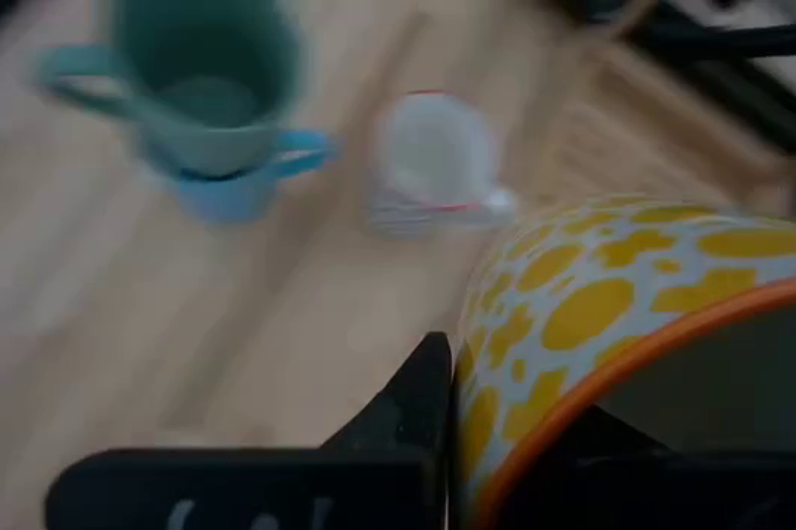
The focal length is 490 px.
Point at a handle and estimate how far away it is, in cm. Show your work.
Pixel: (307, 141)
Edge pixels: (302, 131), (302, 172)
Size in pixels = 172 - 131 = 41 px
Real size: about 2.9 cm
Distance = focal length * real size / size in pixels = 490 * 2.9 / 41 = 34.7 cm
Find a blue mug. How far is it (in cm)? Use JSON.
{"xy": [228, 199], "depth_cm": 31.3}
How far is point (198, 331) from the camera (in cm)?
35.0
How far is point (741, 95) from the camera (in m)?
0.511
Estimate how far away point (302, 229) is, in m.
0.389
